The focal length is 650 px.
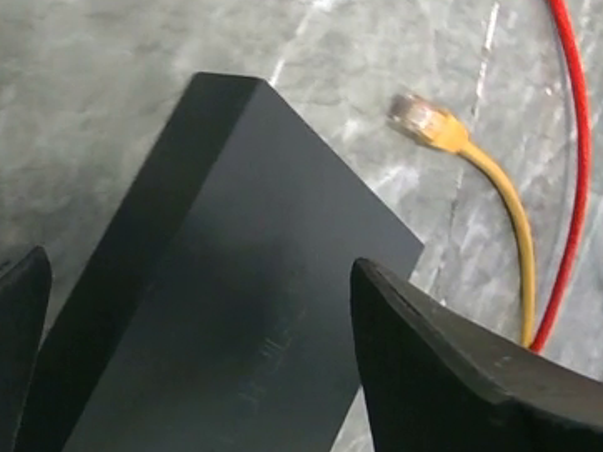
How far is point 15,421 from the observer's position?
0.409ft

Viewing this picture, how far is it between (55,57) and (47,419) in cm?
8.1

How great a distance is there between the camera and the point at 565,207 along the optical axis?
1.253ft

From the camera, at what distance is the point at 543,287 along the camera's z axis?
0.39 m

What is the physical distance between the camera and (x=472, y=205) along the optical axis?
300mm

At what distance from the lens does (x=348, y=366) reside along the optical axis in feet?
0.68

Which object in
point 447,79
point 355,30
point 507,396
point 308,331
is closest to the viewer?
point 507,396

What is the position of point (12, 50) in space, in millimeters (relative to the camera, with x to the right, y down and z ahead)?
(-62, -37, 132)

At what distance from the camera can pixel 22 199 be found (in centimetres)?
14.1

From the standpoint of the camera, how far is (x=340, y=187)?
184 mm

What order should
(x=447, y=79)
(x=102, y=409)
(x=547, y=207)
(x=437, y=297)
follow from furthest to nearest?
(x=547, y=207), (x=437, y=297), (x=447, y=79), (x=102, y=409)

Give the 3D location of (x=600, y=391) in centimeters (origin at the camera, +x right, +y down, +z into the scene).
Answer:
(3.6, 2.0, 8.4)

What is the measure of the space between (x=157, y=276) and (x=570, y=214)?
0.31 meters

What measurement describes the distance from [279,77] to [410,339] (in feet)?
0.36

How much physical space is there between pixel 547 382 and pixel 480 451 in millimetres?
14

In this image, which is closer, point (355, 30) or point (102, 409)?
point (102, 409)

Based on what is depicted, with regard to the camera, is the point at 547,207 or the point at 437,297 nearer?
the point at 437,297

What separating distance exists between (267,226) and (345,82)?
0.07m

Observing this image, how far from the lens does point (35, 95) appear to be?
138 millimetres

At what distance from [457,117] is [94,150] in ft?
0.55

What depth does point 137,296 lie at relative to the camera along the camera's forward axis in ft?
0.47

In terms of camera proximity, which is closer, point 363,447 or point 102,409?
point 102,409

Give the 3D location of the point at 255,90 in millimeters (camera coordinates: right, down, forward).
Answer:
(-11, -32, 153)
